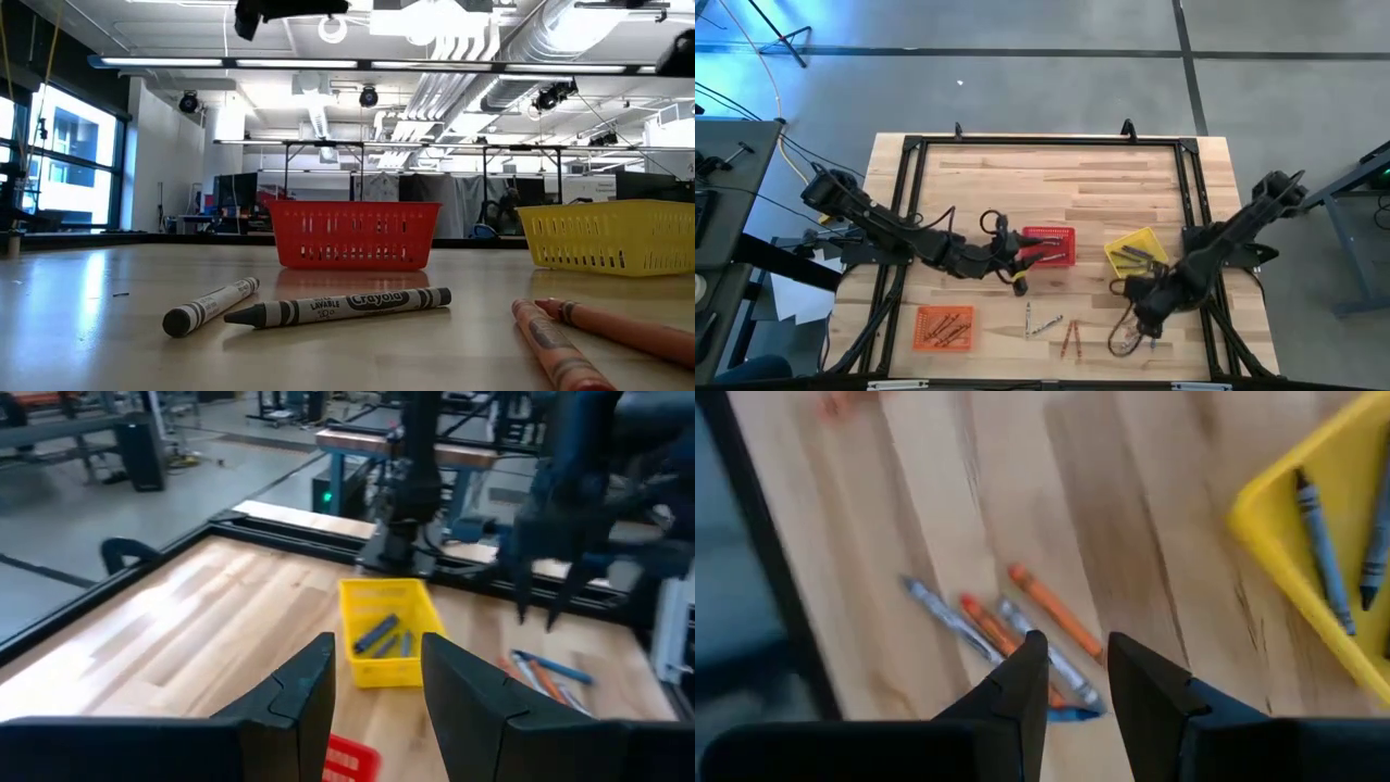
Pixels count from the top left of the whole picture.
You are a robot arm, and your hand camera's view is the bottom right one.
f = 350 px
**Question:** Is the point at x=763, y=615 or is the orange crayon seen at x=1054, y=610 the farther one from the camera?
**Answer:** the point at x=763, y=615

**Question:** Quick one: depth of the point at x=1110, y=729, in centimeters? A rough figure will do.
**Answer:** The camera is 21 centimeters from the point at x=1110, y=729.

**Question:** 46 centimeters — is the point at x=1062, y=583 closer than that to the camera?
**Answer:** yes

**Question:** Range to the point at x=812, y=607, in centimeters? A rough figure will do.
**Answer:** That's 23 centimeters.

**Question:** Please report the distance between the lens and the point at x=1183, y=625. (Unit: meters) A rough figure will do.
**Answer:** I'd say 0.20 meters.

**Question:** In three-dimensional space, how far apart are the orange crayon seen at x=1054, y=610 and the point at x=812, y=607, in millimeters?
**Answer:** About 161 millimeters apart.

